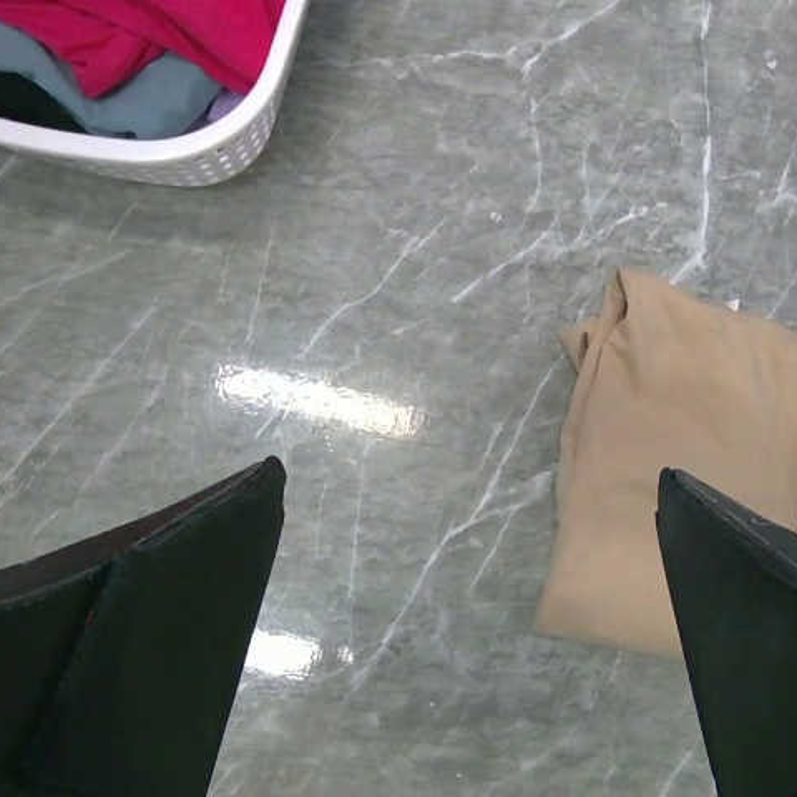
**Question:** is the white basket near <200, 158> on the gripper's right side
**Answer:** no

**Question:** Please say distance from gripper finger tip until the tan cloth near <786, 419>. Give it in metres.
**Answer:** 0.332 m

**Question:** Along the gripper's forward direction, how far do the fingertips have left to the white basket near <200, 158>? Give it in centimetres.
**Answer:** 24.8 cm

